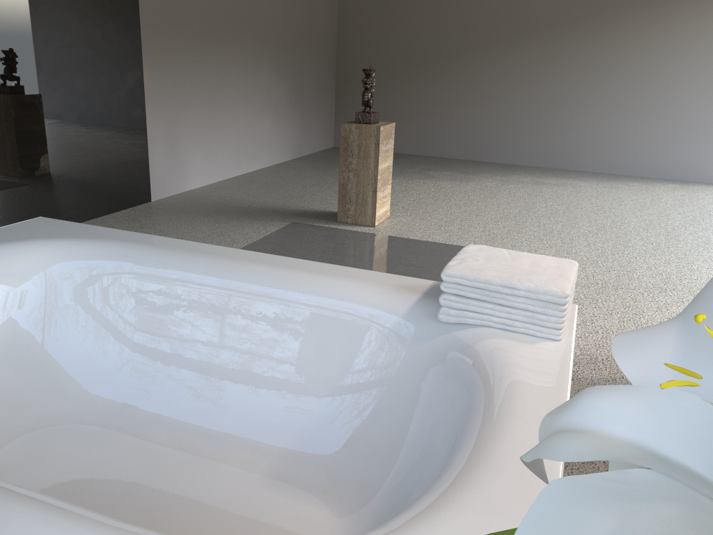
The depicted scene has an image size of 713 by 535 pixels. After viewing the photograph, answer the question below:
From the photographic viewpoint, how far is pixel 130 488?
5.35 feet

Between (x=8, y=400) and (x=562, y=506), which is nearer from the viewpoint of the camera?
(x=562, y=506)

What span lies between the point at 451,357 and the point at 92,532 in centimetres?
94

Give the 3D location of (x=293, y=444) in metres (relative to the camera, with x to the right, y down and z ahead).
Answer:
(-0.18, 0.52, 1.74)

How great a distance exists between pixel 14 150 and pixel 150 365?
2.30 meters

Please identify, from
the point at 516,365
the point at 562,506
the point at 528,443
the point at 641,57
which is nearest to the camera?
the point at 562,506

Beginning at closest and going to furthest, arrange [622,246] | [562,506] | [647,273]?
[562,506]
[647,273]
[622,246]

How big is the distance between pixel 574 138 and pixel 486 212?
273 cm

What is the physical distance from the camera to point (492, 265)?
1.62 meters

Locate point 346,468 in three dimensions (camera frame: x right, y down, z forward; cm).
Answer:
(-3, 56, 166)

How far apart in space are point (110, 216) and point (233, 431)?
9.73 ft

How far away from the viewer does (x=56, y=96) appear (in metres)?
3.78

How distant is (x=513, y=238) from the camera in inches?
166

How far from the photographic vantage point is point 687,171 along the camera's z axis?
21.9 feet

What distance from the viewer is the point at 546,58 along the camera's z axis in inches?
270

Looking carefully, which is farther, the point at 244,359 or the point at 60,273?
the point at 60,273

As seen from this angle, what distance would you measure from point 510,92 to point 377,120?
11.0 feet

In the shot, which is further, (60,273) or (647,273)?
(647,273)

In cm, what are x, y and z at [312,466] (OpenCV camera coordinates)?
(-12, 56, 170)

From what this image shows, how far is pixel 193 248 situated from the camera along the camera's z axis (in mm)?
2058

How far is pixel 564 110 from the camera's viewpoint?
6.94 m

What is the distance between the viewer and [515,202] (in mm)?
5311

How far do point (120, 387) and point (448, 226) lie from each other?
2.95 m
